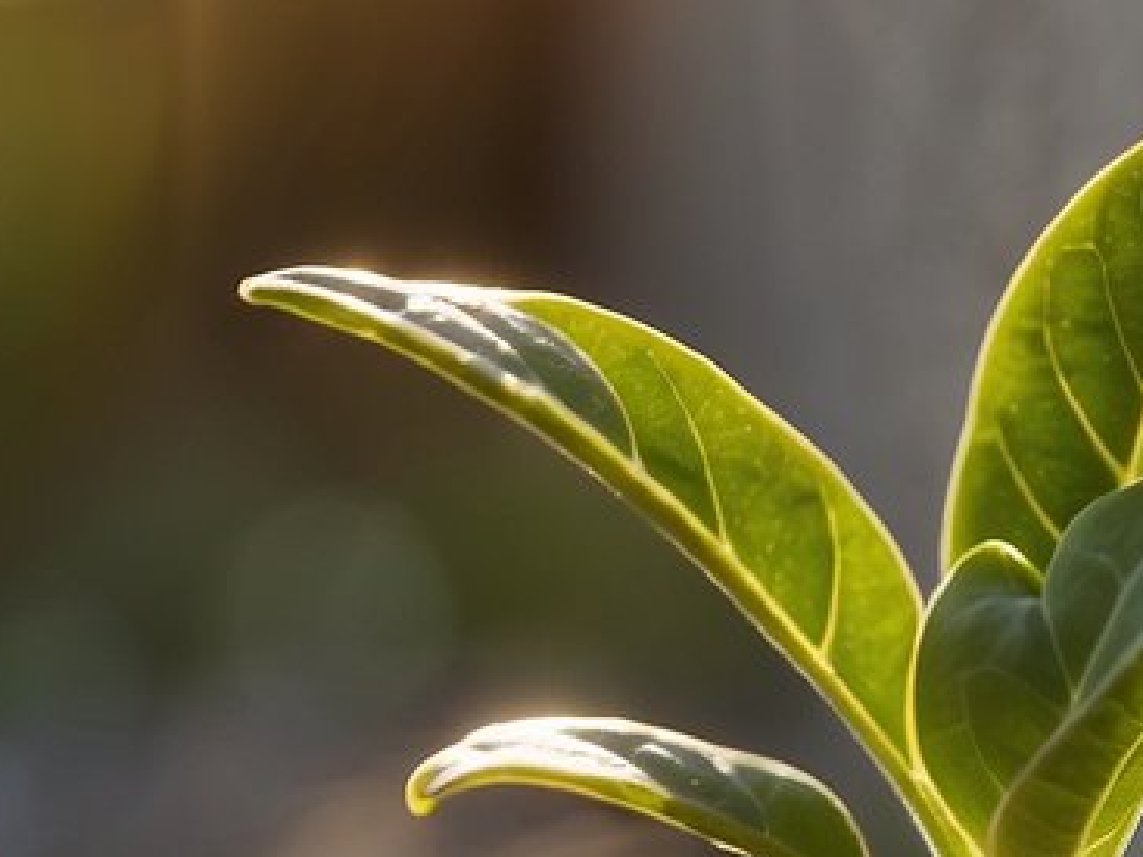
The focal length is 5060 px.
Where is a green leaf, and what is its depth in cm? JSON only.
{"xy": [671, 465], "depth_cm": 28.2}
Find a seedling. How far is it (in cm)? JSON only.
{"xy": [982, 765], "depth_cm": 27.9}
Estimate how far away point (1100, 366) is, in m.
0.29
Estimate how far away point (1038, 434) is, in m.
0.29
